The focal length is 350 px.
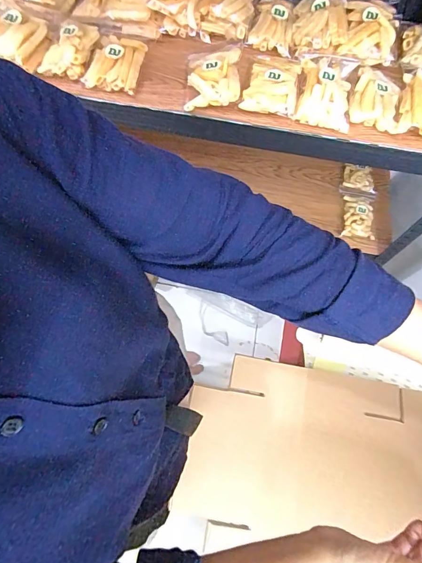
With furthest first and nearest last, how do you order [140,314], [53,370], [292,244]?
[140,314], [292,244], [53,370]

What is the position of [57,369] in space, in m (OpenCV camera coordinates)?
(-0.087, 0.048, 0.213)

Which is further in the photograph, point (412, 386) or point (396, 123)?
point (412, 386)

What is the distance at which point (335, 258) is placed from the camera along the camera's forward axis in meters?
0.25

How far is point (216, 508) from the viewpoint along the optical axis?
0.50 metres

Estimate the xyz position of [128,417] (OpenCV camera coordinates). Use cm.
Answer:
(-6.0, 9.7, 27.6)

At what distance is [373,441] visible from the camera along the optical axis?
542 millimetres

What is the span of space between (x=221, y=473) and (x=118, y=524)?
10.47 inches

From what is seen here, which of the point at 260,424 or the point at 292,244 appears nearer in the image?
the point at 292,244

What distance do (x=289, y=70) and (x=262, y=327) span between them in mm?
880

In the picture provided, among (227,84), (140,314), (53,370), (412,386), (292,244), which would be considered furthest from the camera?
(412,386)

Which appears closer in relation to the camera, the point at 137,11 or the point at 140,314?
the point at 140,314

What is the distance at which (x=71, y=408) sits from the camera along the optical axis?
218 mm

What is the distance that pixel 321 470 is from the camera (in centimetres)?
52.0

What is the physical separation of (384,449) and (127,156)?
543 mm

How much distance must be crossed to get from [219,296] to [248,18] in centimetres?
89.4

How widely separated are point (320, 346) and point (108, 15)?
0.66 metres

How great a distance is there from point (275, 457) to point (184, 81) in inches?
23.19

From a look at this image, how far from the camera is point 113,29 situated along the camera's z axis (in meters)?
0.56

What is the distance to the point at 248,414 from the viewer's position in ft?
1.79

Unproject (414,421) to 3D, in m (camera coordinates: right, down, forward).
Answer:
(0.310, 0.208, 0.555)

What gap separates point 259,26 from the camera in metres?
0.55

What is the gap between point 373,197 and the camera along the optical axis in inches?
34.84
